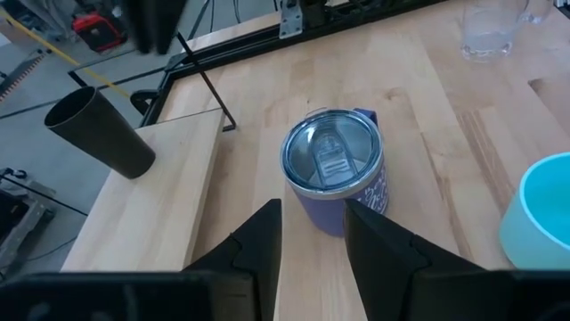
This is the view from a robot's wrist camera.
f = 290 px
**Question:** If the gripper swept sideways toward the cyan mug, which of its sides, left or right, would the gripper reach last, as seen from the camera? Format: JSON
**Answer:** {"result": "right"}

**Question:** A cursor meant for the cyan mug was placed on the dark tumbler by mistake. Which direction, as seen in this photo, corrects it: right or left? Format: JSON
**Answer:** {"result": "right"}

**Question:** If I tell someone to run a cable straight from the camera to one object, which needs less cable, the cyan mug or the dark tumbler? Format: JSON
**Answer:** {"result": "the cyan mug"}

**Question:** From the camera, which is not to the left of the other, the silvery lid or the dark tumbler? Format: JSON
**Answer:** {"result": "the silvery lid"}

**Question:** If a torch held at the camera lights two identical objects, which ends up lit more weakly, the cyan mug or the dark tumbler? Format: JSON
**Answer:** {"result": "the dark tumbler"}

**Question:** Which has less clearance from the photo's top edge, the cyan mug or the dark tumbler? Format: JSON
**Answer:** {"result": "the dark tumbler"}

